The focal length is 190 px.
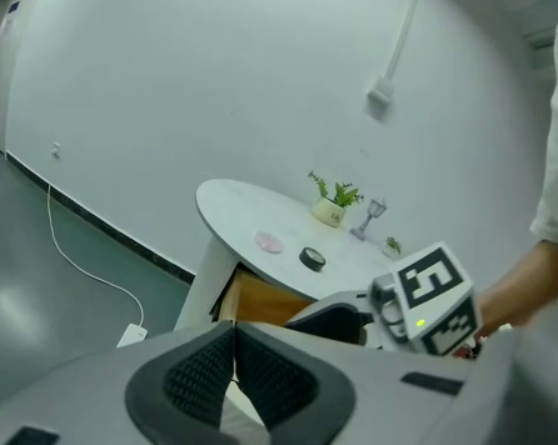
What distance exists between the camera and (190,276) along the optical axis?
1054 millimetres

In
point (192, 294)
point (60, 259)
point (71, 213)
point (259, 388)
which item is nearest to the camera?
point (259, 388)

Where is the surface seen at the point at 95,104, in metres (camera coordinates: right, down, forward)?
(-1.026, -0.731, 0.674)

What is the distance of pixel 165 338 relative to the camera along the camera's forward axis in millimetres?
68

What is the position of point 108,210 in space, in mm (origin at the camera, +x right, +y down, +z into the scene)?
(-1092, -87, 909)

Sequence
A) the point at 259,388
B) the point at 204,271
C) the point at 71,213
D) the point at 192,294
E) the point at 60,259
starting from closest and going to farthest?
1. the point at 259,388
2. the point at 204,271
3. the point at 192,294
4. the point at 60,259
5. the point at 71,213

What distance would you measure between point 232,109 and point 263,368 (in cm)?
89.3

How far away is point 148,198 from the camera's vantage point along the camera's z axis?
87.7cm

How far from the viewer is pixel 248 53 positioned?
65.5 centimetres

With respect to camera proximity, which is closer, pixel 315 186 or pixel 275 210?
pixel 275 210

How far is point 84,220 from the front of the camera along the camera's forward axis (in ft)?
3.02

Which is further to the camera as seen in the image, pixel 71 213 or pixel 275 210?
pixel 71 213

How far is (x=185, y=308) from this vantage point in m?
0.59

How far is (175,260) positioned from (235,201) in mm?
809

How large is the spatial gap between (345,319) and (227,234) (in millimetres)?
211

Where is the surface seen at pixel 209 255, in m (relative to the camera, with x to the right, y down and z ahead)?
(-0.185, 0.090, 0.478)

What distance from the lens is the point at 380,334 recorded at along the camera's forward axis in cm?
16.4

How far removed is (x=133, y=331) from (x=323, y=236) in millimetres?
894

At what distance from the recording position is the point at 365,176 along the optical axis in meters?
0.84

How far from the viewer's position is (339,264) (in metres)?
0.44

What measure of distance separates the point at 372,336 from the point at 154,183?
106.4 cm

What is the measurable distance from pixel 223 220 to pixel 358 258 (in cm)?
43.3
